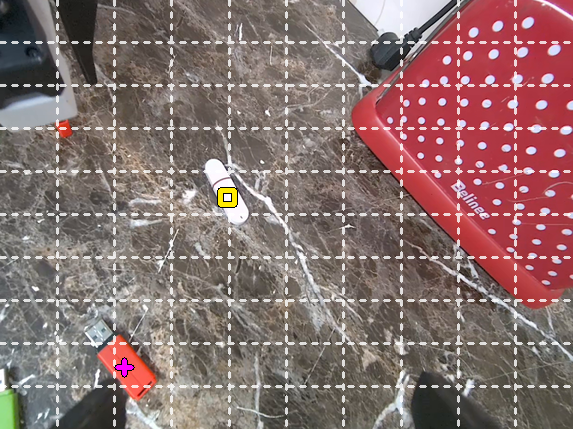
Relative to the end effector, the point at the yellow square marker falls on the left.
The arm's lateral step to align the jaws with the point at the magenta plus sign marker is 3.8 inches left.
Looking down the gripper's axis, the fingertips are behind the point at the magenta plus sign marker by 3.0 inches.
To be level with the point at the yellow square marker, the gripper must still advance 7.2 inches.
